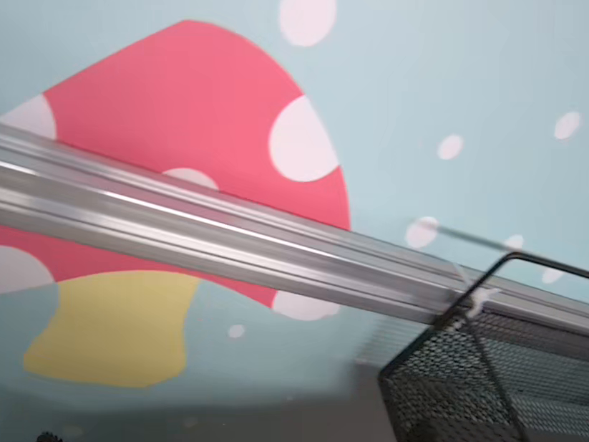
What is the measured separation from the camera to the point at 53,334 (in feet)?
0.923

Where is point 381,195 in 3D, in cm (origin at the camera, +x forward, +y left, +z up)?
(30.7, -5.1, 1.3)

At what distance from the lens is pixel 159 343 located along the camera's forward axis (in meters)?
0.312

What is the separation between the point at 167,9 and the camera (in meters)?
0.214

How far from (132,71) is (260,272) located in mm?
110

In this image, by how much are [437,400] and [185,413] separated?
0.188 meters

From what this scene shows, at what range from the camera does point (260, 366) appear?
1.160 ft

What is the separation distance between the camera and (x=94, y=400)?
32.0cm

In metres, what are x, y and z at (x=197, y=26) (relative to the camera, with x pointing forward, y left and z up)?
(0.222, 0.045, 0.079)

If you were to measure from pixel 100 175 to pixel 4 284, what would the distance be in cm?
10.3

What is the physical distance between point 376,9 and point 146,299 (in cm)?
19.4

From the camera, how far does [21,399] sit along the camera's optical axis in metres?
0.300

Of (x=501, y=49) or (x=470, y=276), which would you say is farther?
(x=470, y=276)

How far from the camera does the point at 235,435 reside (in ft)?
1.274

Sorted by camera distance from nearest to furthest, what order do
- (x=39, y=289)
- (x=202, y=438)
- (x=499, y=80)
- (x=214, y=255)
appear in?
(x=214, y=255) → (x=39, y=289) → (x=499, y=80) → (x=202, y=438)

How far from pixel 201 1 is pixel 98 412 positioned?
26.8cm

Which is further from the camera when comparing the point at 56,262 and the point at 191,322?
the point at 191,322

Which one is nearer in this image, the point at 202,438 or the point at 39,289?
the point at 39,289

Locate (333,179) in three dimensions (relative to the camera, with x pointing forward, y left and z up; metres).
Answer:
(0.290, -0.021, 0.021)

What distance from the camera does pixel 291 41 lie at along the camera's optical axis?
0.241m

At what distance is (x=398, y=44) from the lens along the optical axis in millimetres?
260

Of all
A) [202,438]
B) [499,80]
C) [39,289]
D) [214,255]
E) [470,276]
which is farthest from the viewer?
[202,438]

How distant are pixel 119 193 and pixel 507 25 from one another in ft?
0.696
